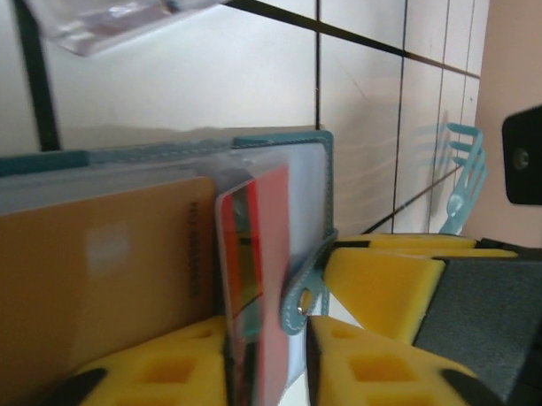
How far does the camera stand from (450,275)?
105 millimetres

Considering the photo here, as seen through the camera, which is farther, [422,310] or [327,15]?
[327,15]

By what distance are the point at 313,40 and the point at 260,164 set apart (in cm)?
6.0

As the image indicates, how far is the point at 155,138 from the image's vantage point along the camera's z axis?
0.084 metres

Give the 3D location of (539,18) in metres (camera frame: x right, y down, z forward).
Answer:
(0.328, -0.226, 0.428)

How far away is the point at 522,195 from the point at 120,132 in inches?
6.45

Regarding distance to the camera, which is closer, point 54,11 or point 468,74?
point 54,11

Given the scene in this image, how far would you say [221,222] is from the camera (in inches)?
3.20

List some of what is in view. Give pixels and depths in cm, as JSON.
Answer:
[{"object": "card holder", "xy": [326, 166], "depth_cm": 14.3}, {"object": "tan card", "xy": [92, 281], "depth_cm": 6.4}, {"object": "red card", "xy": [256, 255], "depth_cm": 9.8}]

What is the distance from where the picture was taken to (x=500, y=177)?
18.96 inches

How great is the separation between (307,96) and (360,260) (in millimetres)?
64

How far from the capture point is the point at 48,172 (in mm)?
64

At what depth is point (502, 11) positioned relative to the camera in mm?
445

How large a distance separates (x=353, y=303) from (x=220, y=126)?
2.91 inches

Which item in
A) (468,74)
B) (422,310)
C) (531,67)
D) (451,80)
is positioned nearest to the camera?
(422,310)

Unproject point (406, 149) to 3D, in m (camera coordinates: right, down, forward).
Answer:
(0.093, -0.037, 0.239)

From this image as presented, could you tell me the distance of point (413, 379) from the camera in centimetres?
6.4

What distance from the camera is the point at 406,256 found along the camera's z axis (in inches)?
4.38
